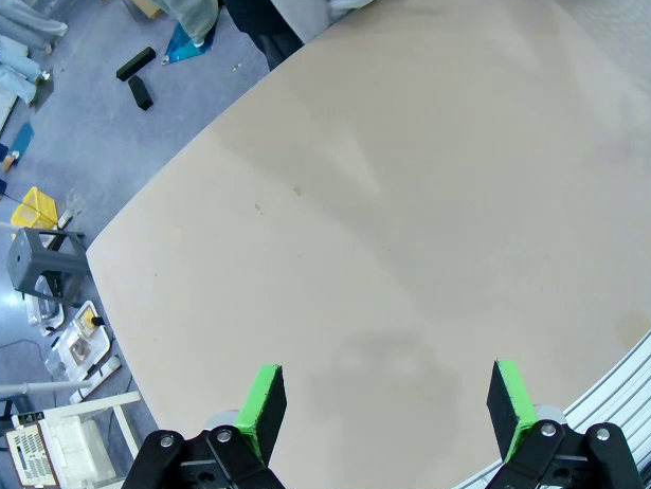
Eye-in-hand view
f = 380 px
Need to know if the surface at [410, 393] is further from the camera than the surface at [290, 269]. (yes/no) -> no
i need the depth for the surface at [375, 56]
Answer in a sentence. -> The distance from the camera to the surface at [375, 56] comes out to 47.9 centimeters.
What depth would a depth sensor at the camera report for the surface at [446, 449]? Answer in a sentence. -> From the lens, the surface at [446, 449] is about 37.2 centimeters away.
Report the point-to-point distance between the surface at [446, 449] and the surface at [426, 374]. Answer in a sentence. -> The vector from the surface at [446, 449] to the surface at [426, 374] has a length of 9.3 centimeters.
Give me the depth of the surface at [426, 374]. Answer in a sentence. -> The surface at [426, 374] lies at roughly 39.5 centimeters from the camera.
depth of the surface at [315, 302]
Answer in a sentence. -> As far as I can tell, the surface at [315, 302] is 44.9 centimeters from the camera.
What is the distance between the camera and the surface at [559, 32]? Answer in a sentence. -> The surface at [559, 32] sits 40.2 centimeters from the camera.
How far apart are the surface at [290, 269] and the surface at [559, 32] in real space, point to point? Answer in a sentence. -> The direct distance between the surface at [290, 269] and the surface at [559, 32] works out to 49.5 centimeters.
